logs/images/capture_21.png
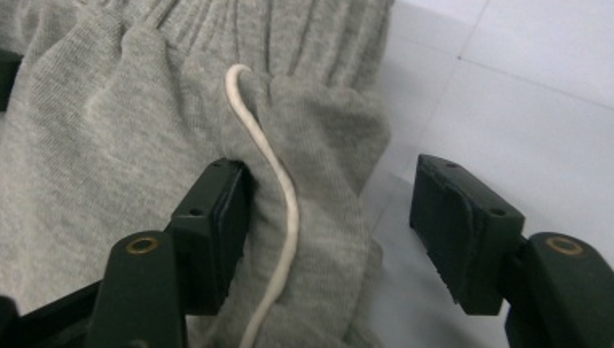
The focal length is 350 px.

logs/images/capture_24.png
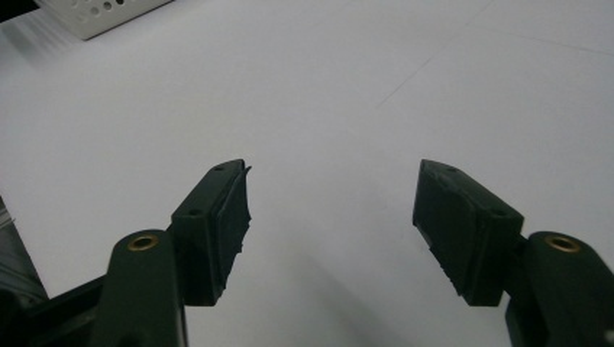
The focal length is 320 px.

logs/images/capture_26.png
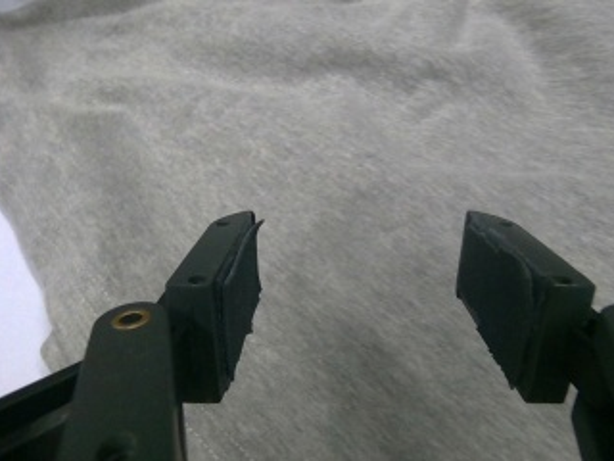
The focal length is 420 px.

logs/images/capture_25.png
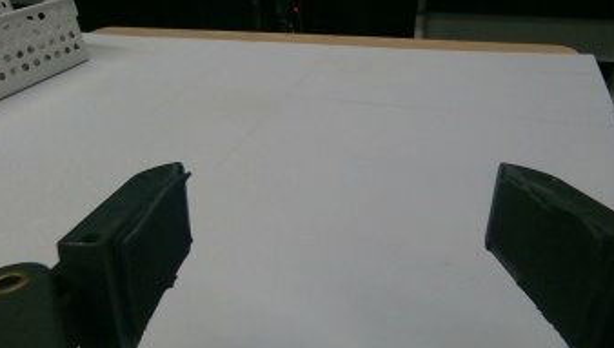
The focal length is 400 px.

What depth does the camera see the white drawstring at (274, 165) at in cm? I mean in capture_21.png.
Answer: 8.9 centimetres.
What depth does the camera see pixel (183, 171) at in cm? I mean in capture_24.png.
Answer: 19.6 centimetres.
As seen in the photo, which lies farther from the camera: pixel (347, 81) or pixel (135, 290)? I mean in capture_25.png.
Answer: Pixel (347, 81).
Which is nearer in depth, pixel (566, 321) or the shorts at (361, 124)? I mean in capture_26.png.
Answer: Pixel (566, 321).
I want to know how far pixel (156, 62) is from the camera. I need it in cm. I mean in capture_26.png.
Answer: 23.7 centimetres.
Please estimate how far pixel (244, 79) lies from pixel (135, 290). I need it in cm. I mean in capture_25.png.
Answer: 39.1 centimetres.
